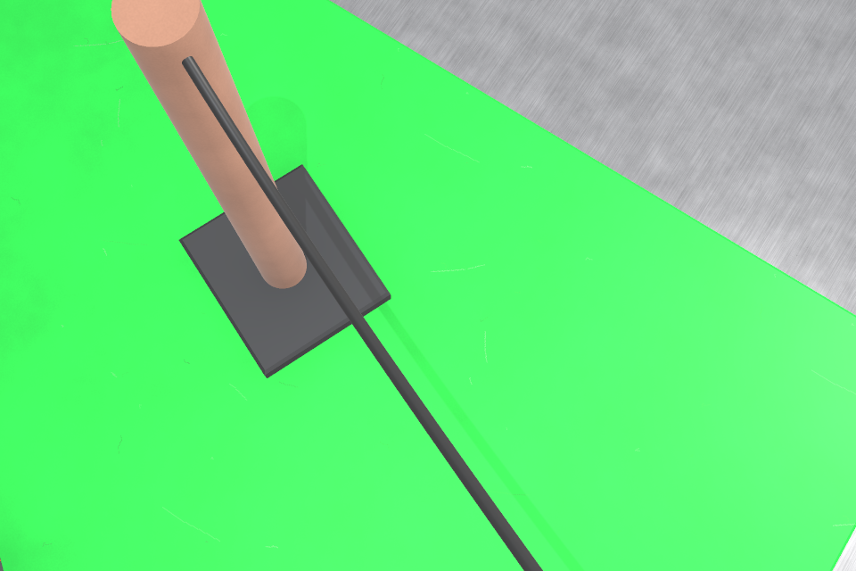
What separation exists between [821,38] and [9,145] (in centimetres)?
128.5

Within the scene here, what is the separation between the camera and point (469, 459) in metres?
0.617

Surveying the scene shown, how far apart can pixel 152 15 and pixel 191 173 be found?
33.6 cm

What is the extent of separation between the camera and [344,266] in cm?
63.1

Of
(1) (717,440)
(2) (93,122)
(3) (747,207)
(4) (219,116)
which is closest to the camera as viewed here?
(4) (219,116)

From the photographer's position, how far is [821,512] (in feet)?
2.001

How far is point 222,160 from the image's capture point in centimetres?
42.5

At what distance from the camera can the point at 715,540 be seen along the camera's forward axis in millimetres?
606

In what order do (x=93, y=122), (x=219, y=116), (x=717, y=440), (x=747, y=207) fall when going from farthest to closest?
(x=747, y=207) → (x=93, y=122) → (x=717, y=440) → (x=219, y=116)

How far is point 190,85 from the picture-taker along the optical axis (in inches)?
14.12

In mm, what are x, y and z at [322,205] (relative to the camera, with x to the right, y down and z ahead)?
(-65, -49, 641)

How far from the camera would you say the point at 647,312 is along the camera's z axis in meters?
0.640

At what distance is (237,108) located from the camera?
402mm

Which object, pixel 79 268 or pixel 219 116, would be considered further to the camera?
pixel 79 268

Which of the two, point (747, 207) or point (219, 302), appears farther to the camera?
point (747, 207)

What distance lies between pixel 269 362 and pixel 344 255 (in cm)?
7.8

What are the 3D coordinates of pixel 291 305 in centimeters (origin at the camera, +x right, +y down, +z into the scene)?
(-8.2, 1.2, 62.5)

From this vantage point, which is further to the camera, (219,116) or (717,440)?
(717,440)

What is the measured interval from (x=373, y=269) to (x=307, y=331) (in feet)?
0.179

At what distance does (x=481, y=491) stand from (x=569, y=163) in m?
0.398

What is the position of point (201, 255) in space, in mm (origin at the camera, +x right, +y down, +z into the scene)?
(-137, -18, 633)

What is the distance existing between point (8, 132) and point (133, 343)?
0.539 feet

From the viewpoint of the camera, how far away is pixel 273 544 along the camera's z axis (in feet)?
1.984
